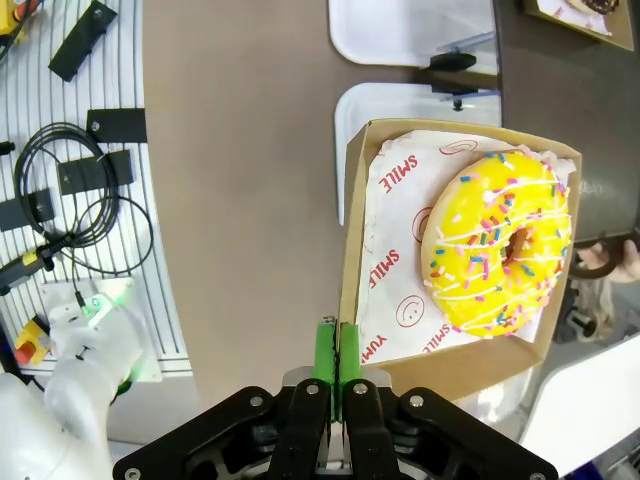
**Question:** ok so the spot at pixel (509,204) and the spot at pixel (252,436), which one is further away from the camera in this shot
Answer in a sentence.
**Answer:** The spot at pixel (509,204) is the farther one.

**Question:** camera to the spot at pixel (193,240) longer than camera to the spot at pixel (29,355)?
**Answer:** No.

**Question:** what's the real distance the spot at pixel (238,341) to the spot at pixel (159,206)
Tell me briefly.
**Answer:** About 0.229 m, straight-line.

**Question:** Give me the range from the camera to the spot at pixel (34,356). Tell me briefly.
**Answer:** About 0.564 m.

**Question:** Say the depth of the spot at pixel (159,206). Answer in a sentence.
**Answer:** That's 0.447 m.

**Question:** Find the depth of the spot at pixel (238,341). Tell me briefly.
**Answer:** Approximately 0.525 m.

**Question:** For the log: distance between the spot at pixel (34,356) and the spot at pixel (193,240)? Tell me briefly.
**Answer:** approx 0.498 m

